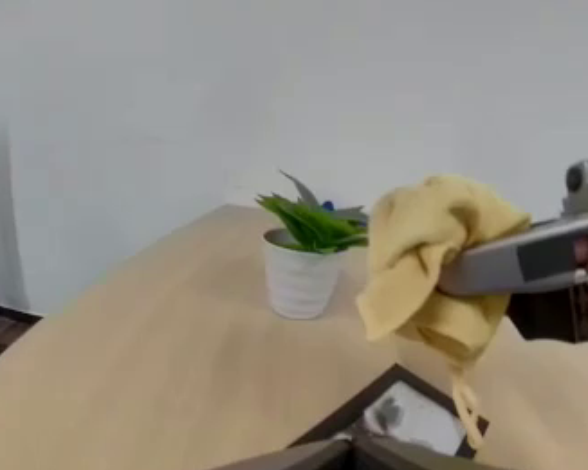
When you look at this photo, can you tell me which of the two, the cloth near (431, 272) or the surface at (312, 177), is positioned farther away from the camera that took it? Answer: The surface at (312, 177)
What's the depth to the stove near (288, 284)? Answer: Stove not found
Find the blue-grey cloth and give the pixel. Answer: Not visible
